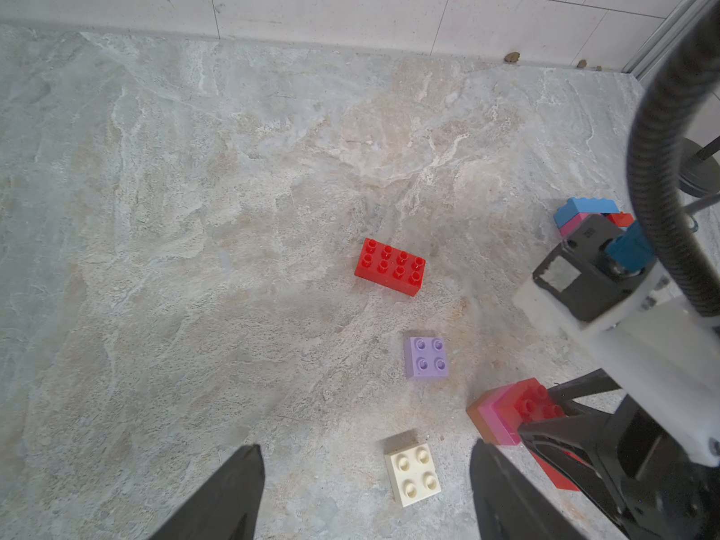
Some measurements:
the depth at pixel [196, 398], in inches? Reply in plain English. Maybe 8.7 inches.
Does the red oblong brick at [390, 267] sit beyond the 6 inches mark from the camera? (yes/no) yes
How much more remote from the camera is pixel [13, 227] than pixel [72, 371], in inches? Reply in plain English. Roughly 1.4 inches farther from the camera.
What's the depth to pixel [55, 347], in inches? Reply in plain English. The camera is 8.6 inches from pixel [55, 347].
Please tell me the depth of pixel [349, 384] as seen from the camera. Answer in inches. Reply in plain English. Looks like 9.6 inches.
How far away does pixel [199, 272] sit from the point where this was shot, in inches? Reply in plain English. The camera is 10.3 inches from pixel [199, 272].
How far from pixel [349, 384] is the red oblong brick at [390, 267], in inches? Reply in plain English. Just about 4.0 inches.
Could you work out the distance between pixel [196, 398] and pixel [199, 272], in inches? Reply in plain English. Close to 3.8 inches.
